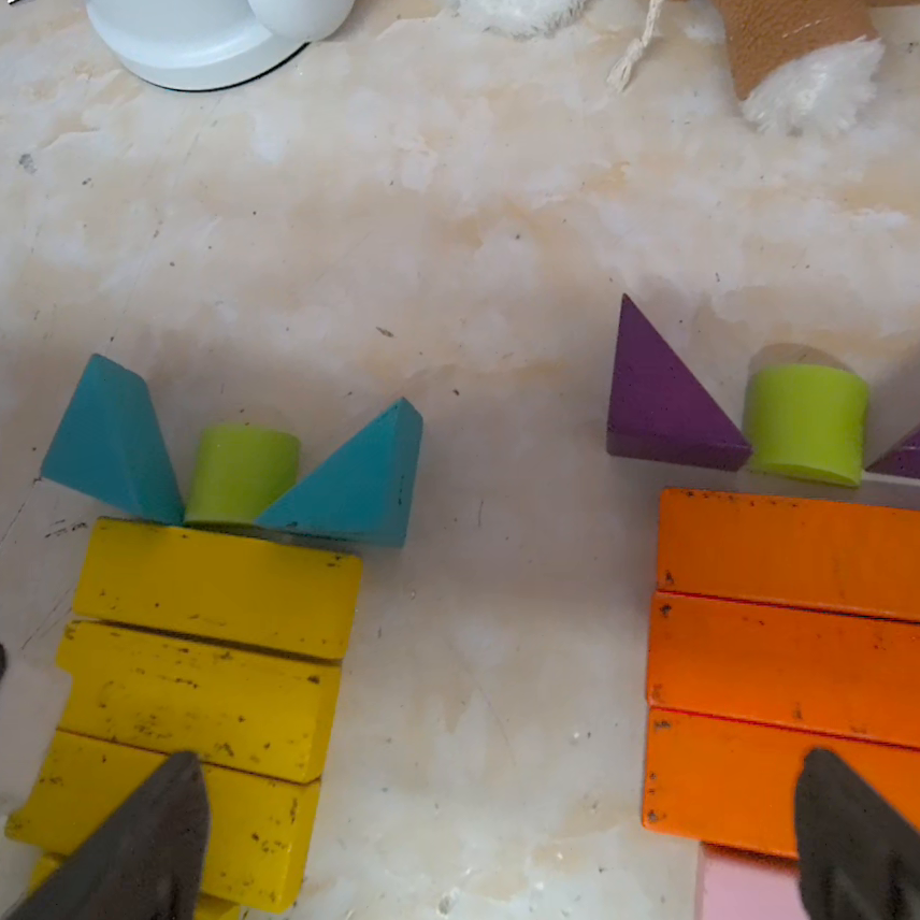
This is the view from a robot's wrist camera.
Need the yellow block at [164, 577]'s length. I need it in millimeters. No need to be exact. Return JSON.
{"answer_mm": 92}
